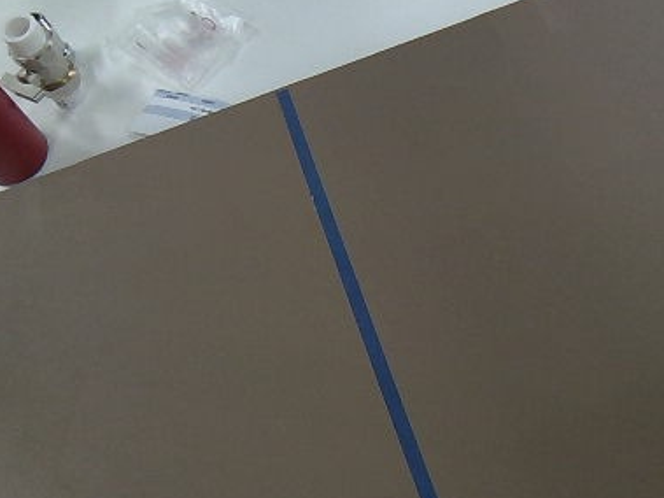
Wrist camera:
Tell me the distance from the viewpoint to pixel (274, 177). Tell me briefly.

In this image, the depth of pixel (274, 177) is roughly 562 millimetres.

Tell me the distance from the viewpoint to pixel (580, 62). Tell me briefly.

In this image, the depth of pixel (580, 62) is roughly 557 millimetres.

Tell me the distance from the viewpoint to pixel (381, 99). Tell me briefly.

In this image, the depth of pixel (381, 99) is roughly 575 millimetres.

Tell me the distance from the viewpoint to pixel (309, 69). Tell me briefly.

In this image, the depth of pixel (309, 69) is roughly 705 millimetres.

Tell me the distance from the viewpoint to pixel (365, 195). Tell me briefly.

In this image, the depth of pixel (365, 195) is roughly 542 millimetres.

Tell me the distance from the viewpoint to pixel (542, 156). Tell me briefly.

In this image, the depth of pixel (542, 156) is roughly 529 millimetres.

